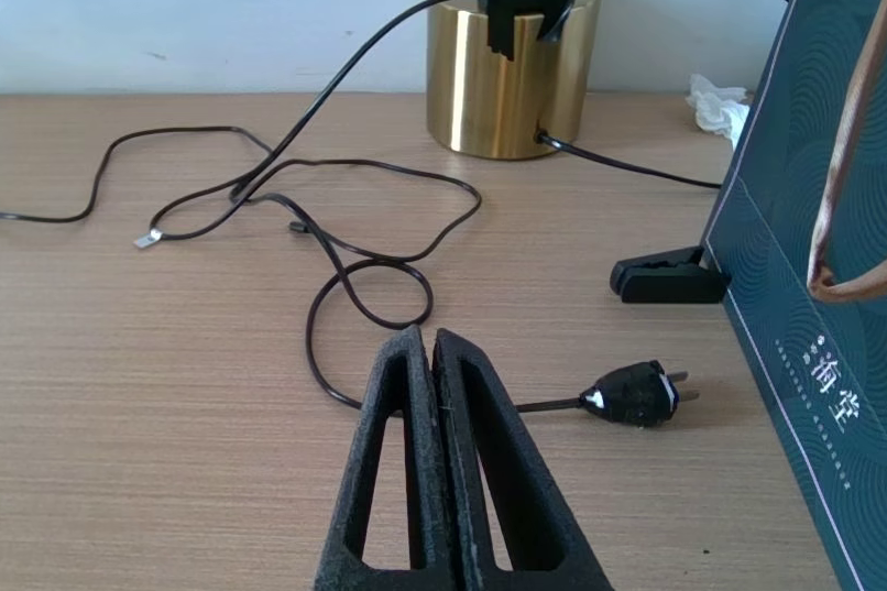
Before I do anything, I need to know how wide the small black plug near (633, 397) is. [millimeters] approx. 32 mm
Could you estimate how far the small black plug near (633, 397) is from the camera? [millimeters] approx. 341 mm
